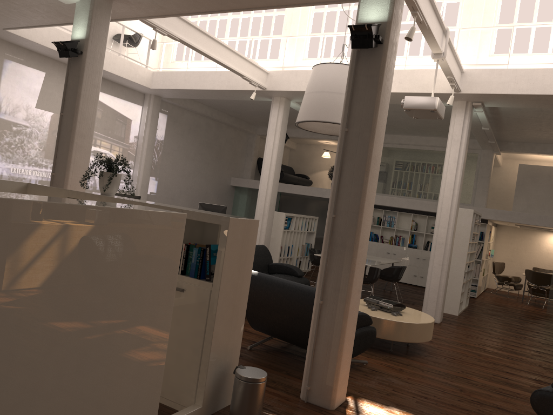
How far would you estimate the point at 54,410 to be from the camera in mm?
3028

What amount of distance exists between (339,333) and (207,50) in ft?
23.6

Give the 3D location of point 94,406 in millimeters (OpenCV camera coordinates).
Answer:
(-1259, 1379, 3318)

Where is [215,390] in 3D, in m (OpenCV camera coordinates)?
(-0.59, 1.77, 4.64)

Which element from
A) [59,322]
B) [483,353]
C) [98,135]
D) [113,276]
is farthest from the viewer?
[98,135]

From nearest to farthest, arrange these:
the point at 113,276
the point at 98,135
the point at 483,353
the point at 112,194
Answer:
1. the point at 113,276
2. the point at 112,194
3. the point at 483,353
4. the point at 98,135

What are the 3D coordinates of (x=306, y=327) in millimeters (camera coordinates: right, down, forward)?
(378, 1515, 6039)

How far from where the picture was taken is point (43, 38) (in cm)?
1116

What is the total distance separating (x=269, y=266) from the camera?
1086cm

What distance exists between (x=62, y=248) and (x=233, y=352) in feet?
7.92

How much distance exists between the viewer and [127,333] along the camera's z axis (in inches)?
138

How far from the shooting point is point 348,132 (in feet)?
17.1

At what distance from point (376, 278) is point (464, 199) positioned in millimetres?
7221

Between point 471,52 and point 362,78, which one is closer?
point 362,78

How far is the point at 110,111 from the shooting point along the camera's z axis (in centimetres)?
1430

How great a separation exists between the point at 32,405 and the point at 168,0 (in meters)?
6.35

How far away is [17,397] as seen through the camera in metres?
2.79

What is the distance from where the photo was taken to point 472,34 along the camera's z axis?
11.0 metres

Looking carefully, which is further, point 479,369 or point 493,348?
point 493,348

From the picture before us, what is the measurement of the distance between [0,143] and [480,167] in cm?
1449

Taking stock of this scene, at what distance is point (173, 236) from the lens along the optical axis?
12.5 ft

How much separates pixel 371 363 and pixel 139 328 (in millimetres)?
4416

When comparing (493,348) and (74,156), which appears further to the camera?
(493,348)
